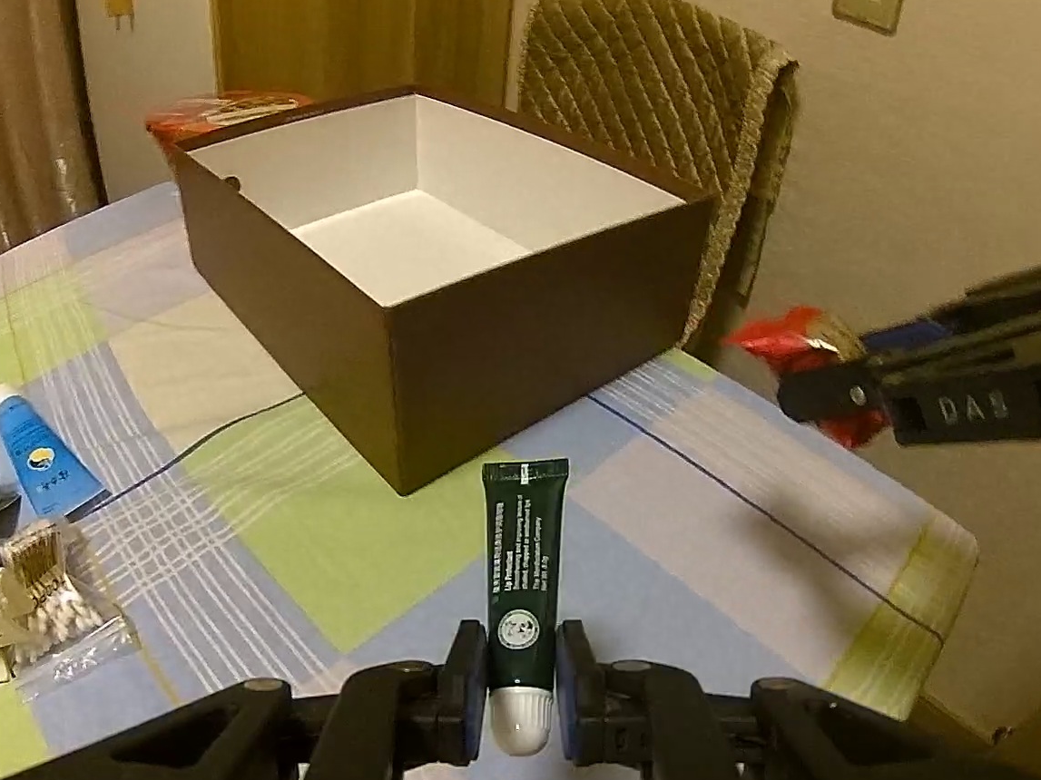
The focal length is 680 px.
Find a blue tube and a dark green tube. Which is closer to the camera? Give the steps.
Blue tube: at (56, 484), depth ~ 32.2 cm
Dark green tube: at (525, 492), depth ~ 14.5 cm
Comparison: 14.5 < 32.2
Closer: dark green tube
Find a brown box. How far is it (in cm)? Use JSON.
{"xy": [384, 255], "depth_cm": 53.1}
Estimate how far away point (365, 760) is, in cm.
7.4
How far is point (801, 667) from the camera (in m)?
0.29
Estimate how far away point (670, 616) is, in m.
0.31
